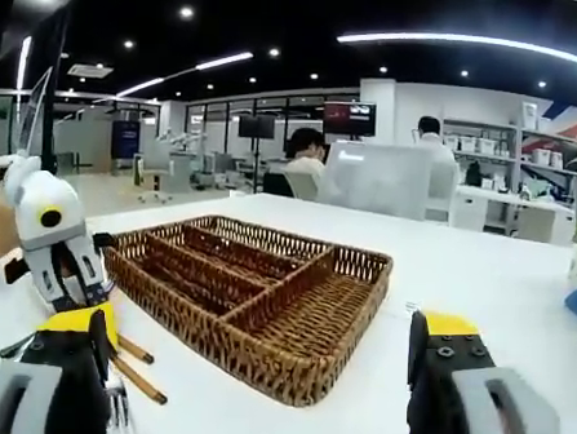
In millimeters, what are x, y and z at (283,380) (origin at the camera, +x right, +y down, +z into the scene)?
(0, 122, 177)

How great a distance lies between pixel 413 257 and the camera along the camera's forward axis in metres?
0.535

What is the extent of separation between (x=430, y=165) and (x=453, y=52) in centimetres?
370.8

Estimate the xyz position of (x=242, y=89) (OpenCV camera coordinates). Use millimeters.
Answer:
(-946, -2708, 5322)

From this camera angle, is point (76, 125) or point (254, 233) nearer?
point (254, 233)

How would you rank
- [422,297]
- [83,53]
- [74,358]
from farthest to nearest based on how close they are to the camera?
[83,53]
[422,297]
[74,358]

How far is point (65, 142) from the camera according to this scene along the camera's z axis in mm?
3926

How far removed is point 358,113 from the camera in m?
2.776

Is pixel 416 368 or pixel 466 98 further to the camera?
pixel 466 98

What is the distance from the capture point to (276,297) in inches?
11.21

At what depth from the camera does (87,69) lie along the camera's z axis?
360.3 cm

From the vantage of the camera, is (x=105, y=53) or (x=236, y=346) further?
(x=105, y=53)

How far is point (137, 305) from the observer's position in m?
0.280

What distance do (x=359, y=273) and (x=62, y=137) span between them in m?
5.948

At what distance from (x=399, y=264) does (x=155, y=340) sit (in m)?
0.438

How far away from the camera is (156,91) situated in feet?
15.921

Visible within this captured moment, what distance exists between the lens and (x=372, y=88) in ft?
15.398

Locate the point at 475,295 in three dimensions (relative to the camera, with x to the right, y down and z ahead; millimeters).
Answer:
(318, 137, 368)

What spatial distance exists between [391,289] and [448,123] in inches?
195.64

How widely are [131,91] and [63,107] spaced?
5.484ft

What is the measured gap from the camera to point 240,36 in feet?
11.467

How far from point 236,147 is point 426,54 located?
4.089m

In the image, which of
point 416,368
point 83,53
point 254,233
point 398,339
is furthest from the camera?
point 83,53
